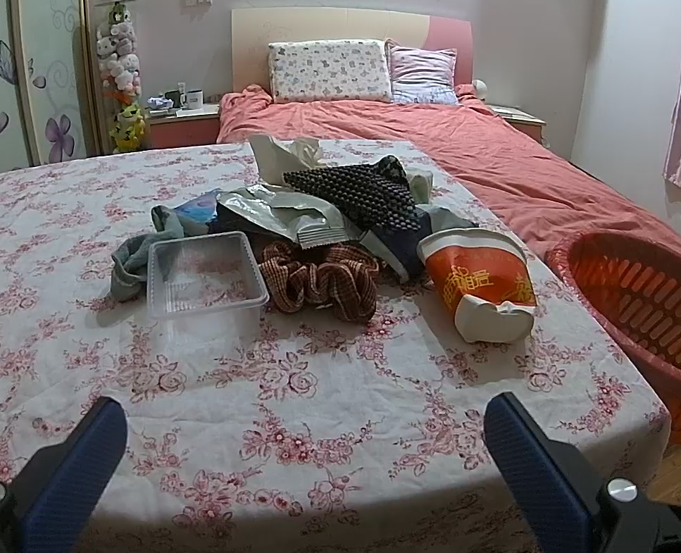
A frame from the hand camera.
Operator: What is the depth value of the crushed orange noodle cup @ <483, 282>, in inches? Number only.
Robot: 11.1
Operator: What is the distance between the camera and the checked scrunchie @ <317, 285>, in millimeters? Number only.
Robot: 281
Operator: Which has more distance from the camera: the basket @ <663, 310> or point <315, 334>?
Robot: basket @ <663, 310>
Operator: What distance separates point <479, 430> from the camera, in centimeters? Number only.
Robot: 21.6
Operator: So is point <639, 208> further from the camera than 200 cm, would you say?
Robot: No
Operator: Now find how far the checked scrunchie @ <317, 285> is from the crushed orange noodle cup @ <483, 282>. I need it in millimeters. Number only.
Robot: 111
